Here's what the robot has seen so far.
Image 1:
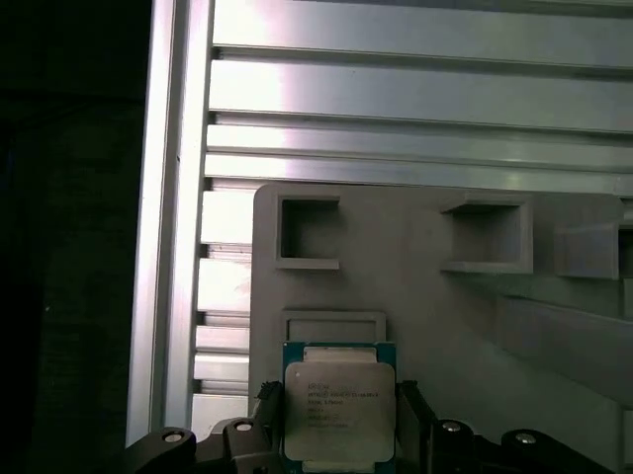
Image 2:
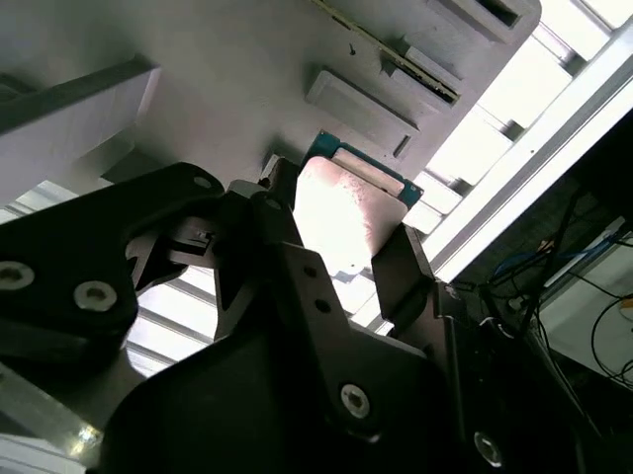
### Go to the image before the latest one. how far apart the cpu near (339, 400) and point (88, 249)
43.5 inches

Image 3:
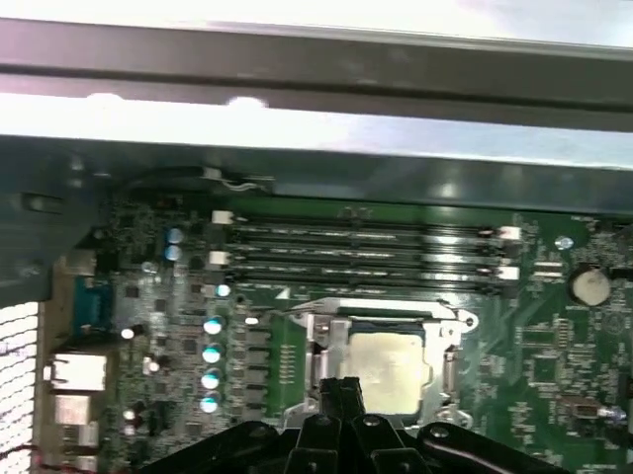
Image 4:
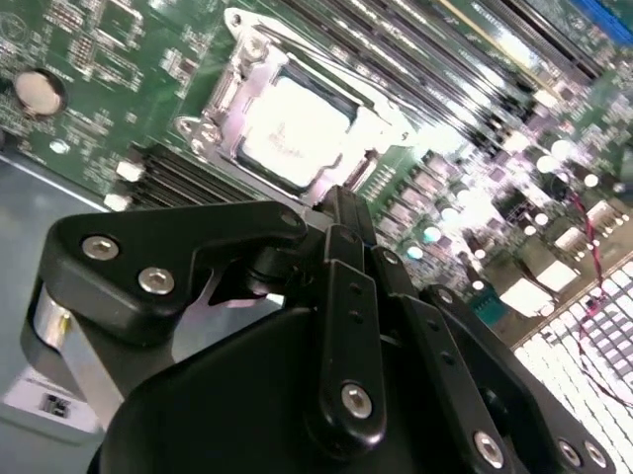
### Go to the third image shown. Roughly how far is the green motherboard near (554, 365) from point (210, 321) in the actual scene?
7.6 inches

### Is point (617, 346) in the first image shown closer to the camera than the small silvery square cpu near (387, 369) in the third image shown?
yes

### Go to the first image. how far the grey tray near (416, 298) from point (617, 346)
4.0 inches

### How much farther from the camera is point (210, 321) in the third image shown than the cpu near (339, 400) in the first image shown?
2.1 inches

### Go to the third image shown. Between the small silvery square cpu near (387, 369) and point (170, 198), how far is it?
5.9 inches

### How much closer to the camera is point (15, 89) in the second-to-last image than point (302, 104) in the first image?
6.8 inches

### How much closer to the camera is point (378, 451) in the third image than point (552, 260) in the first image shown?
5.1 inches

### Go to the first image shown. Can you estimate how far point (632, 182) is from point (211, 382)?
11.0 inches

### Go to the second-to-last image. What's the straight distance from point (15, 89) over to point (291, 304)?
6.6 inches

